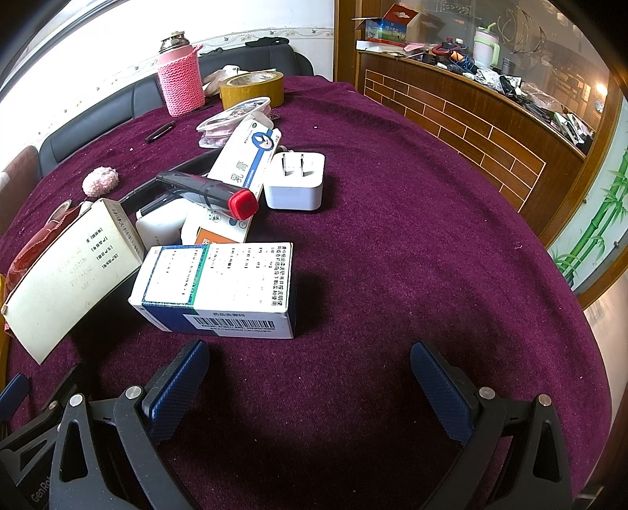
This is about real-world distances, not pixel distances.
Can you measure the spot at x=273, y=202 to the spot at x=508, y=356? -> About 18.1 centimeters.
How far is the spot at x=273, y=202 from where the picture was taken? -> Roughly 15.5 centimeters from the viewpoint.
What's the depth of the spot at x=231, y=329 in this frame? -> 10.5 centimeters.
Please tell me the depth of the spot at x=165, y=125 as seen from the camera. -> The depth is 28.2 centimeters.
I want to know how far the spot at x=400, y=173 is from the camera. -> Maybe 19.7 centimeters.
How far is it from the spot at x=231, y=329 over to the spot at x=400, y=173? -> ~19.0 centimeters
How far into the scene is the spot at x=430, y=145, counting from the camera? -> Roughly 22.7 centimeters.
